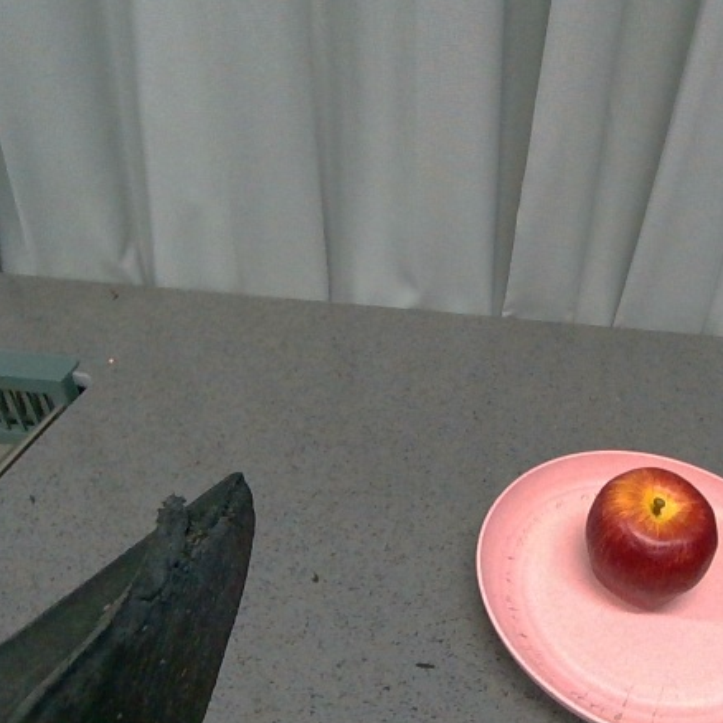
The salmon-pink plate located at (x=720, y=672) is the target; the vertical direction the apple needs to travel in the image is down.
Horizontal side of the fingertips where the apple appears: right
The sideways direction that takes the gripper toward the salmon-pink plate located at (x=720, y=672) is right.
